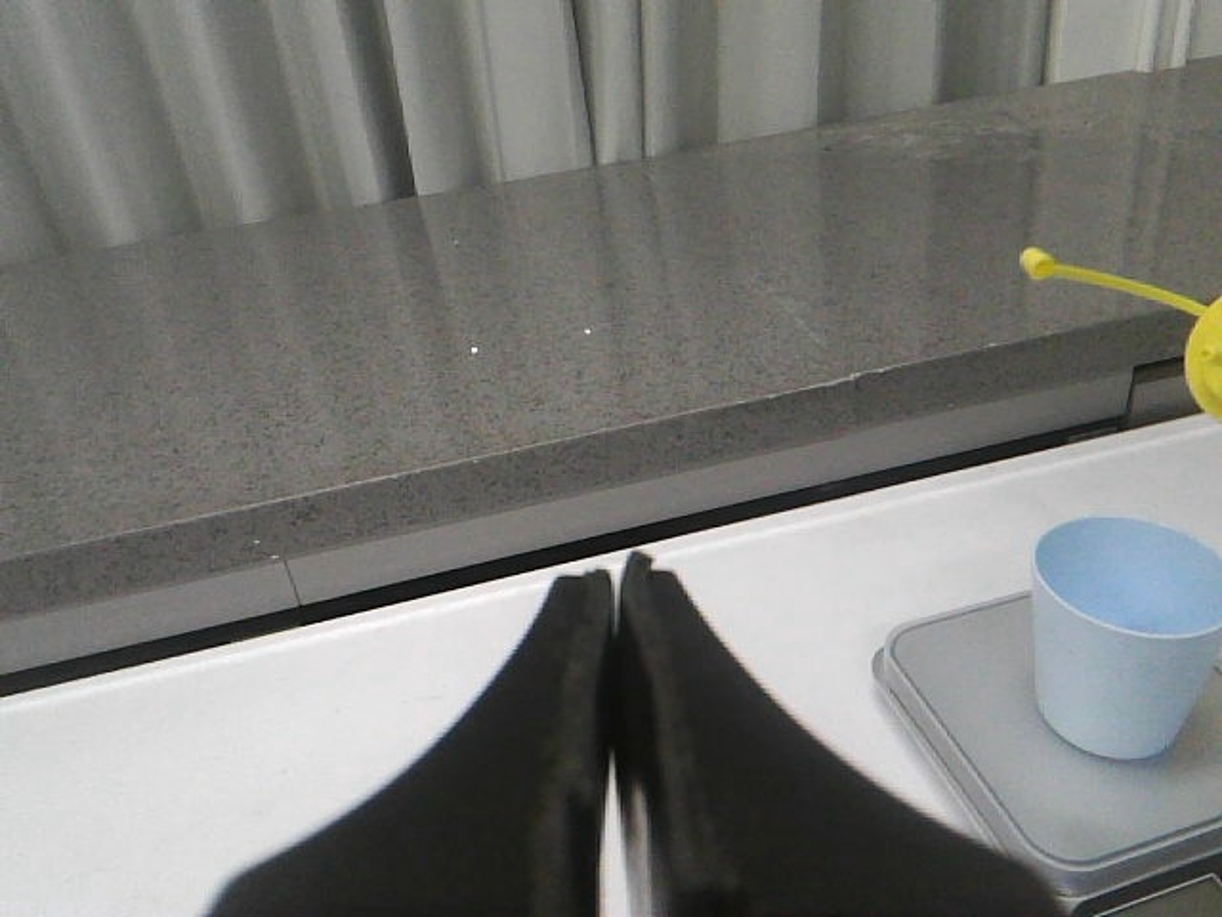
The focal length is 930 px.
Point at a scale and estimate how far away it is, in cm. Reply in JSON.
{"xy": [1121, 835], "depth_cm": 37.5}
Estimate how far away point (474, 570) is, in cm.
61.2
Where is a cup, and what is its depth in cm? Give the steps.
Pixel: (1127, 591)
Endpoints: (1126, 518), (1126, 757)
Apparent size = 757 - 518 = 239 px
True size ~ 10.0 cm
Depth = focal length * true size / apparent size = 930 * 10.0 / 239 = 38.9 cm
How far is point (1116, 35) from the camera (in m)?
1.216
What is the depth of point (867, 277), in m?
0.734
